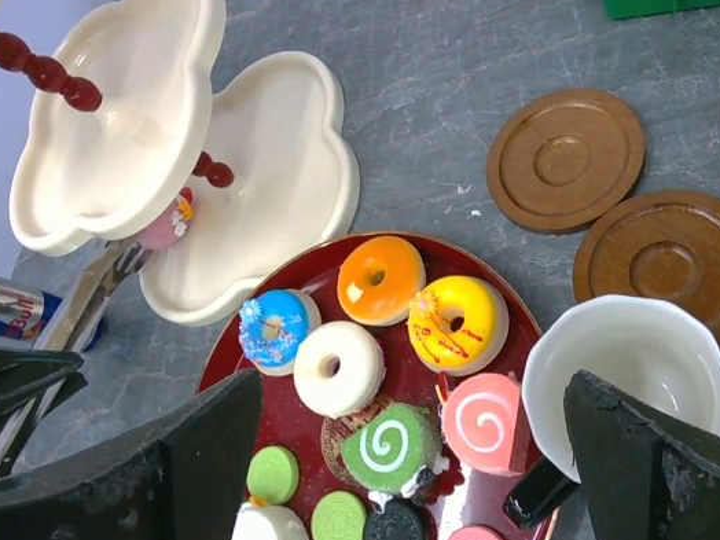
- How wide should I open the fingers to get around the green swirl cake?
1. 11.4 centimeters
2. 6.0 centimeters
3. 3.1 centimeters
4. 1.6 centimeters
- 2.
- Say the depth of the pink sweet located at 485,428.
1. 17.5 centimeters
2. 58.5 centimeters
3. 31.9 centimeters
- 3.
